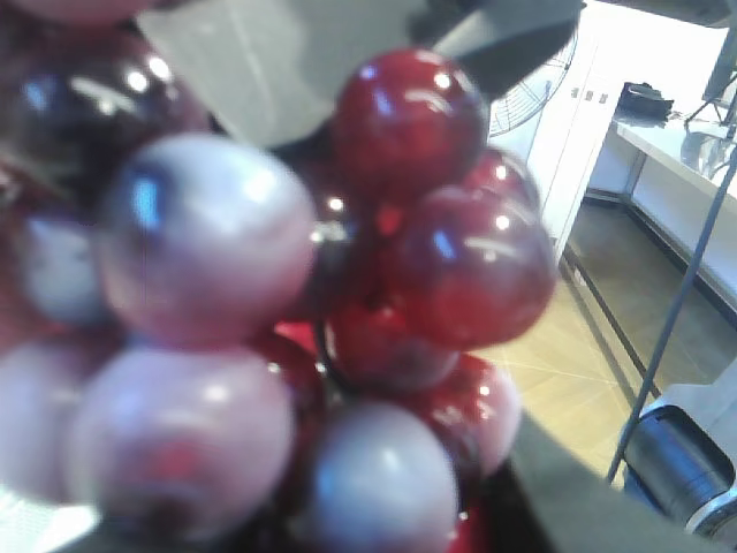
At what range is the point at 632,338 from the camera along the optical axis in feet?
6.661

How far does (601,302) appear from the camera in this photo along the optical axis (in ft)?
7.458

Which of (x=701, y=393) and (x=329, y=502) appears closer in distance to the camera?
(x=329, y=502)

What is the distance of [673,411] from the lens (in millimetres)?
385

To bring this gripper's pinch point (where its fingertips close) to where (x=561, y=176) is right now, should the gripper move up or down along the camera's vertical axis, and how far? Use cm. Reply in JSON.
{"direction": "up", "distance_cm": 36.5}

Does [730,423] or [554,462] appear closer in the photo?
[554,462]

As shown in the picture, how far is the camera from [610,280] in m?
2.463

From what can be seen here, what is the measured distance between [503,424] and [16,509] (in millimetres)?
402

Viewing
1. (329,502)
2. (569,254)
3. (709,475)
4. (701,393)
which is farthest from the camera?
(569,254)

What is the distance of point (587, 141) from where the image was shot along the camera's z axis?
226.7 centimetres

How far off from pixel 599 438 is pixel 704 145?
130.9cm

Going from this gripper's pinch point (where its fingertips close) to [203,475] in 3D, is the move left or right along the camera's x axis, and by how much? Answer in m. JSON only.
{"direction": "left", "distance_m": 0.019}

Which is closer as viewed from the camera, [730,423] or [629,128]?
[730,423]

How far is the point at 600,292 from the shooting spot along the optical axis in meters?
2.351

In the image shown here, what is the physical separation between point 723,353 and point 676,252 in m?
0.851

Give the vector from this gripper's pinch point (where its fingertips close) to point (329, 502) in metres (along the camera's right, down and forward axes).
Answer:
(-0.007, -0.004, -0.056)

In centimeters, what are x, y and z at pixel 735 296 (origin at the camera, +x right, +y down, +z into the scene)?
(151.4, 16.0, 236.3)

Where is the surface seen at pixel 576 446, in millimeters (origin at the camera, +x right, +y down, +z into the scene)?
(539, 490, 1484)

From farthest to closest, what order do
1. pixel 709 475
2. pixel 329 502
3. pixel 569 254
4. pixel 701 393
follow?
pixel 569 254 > pixel 701 393 > pixel 709 475 > pixel 329 502

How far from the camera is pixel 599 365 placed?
1.854 m

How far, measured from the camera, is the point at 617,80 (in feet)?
7.138

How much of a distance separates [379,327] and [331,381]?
0.037 ft

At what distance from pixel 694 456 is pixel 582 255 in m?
2.460

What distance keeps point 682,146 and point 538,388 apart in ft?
3.623

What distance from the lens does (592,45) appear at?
2.131 metres

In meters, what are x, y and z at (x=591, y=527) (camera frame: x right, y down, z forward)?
(0.025, 0.031, 0.065)

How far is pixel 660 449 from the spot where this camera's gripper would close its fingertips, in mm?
333
